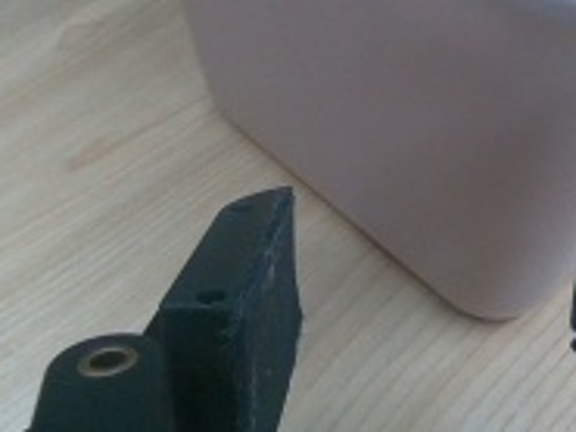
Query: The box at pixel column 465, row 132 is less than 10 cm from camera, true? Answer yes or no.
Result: No.
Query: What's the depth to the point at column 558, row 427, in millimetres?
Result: Roughly 183 mm.
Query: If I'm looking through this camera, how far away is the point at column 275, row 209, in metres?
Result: Looks like 0.104 m.
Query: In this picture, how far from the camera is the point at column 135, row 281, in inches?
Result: Maybe 8.7 in.
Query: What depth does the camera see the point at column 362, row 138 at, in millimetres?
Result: I'd say 177 mm.
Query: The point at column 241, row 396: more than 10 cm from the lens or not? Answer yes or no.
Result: No.
